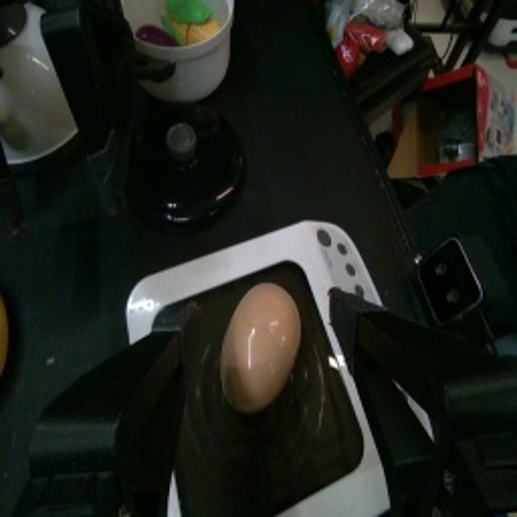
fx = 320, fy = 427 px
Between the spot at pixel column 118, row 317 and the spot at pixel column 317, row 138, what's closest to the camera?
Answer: the spot at pixel column 118, row 317
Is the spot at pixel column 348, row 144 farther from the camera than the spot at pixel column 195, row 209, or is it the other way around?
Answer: the spot at pixel column 348, row 144
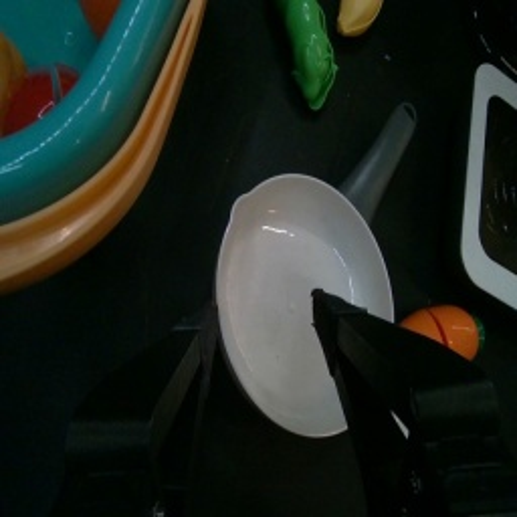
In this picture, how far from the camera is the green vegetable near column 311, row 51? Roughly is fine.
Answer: 252 millimetres
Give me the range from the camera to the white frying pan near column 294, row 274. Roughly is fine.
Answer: 230 millimetres
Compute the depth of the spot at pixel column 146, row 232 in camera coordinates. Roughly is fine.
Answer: 218 millimetres
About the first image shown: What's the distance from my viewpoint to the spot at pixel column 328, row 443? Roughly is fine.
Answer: 224 millimetres
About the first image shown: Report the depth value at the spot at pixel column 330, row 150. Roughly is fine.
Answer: 342 millimetres
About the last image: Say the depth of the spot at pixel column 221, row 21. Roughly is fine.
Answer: 258 millimetres
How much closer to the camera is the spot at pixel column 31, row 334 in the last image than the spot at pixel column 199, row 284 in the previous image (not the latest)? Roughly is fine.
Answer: 75 millimetres
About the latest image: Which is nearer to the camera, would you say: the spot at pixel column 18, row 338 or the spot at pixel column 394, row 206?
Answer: the spot at pixel column 18, row 338
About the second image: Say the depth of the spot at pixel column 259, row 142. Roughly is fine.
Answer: 251 millimetres
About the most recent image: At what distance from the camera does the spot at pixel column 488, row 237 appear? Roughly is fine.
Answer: 262 millimetres
